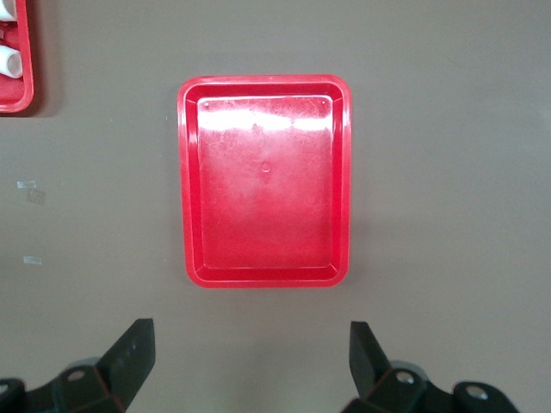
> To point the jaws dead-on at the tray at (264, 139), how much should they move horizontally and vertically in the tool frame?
Go 0.6cm to the left and 12.5cm up.
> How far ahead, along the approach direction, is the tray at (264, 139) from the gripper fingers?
The tray at (264, 139) is 39.2cm ahead.
